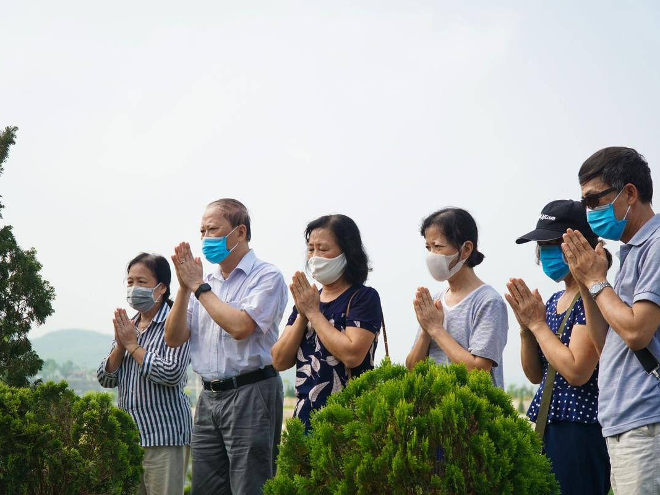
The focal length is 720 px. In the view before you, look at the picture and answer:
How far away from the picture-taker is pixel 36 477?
4586mm

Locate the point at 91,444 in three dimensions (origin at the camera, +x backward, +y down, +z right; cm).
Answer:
(-471, 127, -154)

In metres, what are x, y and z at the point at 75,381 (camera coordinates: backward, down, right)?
(-5.75, 1.05, -2.00)

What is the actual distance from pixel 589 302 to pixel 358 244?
1785mm

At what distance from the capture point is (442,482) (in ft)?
9.64

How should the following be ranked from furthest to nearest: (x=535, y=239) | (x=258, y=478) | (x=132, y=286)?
1. (x=132, y=286)
2. (x=258, y=478)
3. (x=535, y=239)

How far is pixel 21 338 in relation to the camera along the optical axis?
20.1ft

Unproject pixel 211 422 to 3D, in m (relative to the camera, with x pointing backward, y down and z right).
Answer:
(-4.88, 1.18, -0.80)

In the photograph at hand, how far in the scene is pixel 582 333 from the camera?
355cm

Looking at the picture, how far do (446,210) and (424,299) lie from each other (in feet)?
2.04

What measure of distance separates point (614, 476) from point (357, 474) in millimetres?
1132

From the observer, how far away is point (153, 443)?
5.40 meters

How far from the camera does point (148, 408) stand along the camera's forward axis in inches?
217

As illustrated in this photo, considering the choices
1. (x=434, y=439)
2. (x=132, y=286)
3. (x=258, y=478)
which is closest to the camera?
(x=434, y=439)

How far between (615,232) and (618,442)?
0.93m

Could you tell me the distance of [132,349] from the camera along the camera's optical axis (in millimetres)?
5560

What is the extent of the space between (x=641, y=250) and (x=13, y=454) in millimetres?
3819

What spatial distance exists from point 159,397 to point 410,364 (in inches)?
84.0

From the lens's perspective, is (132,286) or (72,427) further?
(132,286)

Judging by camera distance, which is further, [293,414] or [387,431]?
[293,414]

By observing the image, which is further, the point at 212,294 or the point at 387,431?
the point at 212,294

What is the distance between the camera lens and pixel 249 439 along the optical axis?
4.68 m

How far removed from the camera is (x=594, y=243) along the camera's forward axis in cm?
385
